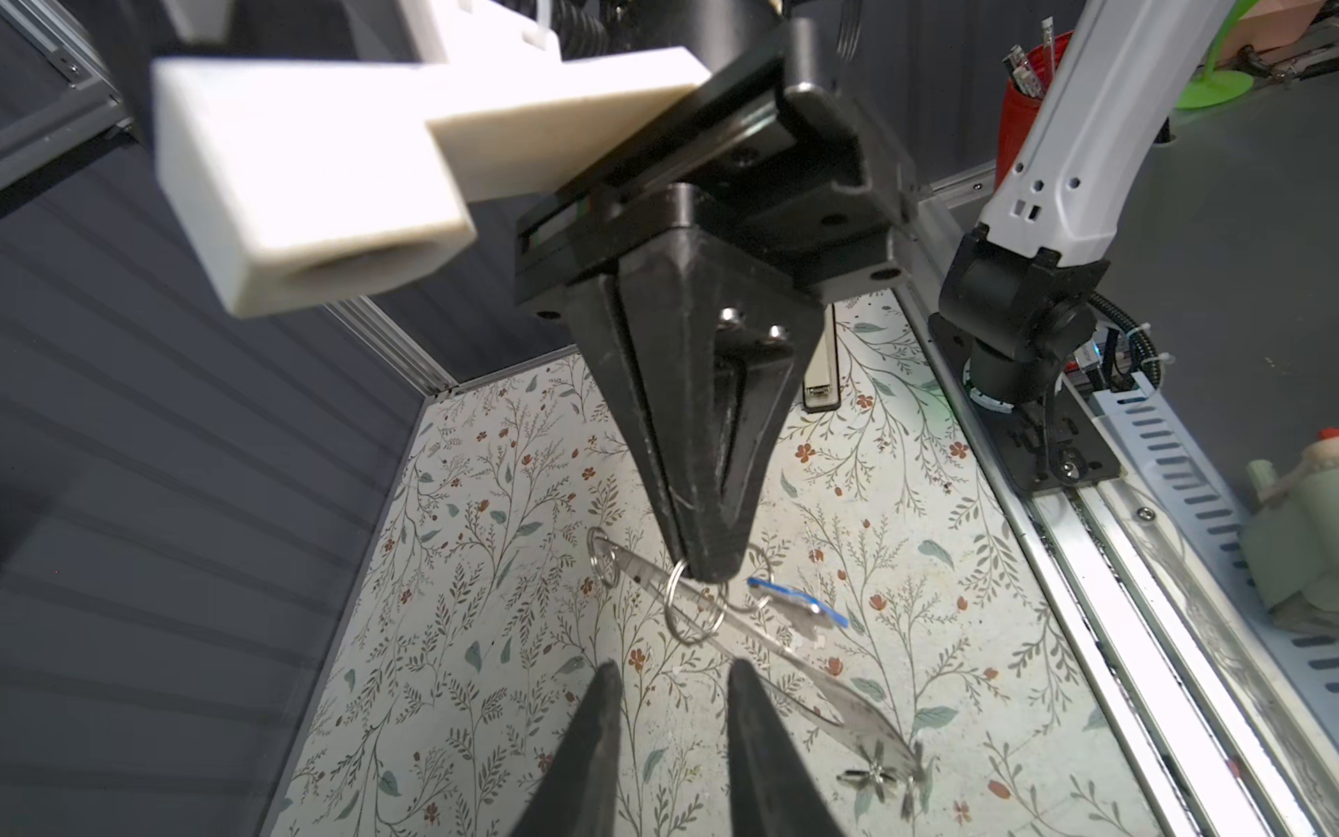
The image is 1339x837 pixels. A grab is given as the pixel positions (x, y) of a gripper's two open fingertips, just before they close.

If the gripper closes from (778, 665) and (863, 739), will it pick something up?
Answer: No

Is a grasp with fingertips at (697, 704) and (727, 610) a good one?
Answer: No

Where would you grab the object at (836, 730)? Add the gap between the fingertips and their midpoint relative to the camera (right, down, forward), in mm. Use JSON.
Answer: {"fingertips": [[798, 732], [831, 662]], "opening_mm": 52, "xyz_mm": [106, 190, 344]}

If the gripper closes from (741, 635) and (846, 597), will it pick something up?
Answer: No

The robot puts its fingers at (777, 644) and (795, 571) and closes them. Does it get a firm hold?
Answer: No

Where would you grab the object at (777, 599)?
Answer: [[778, 628], [797, 585]]

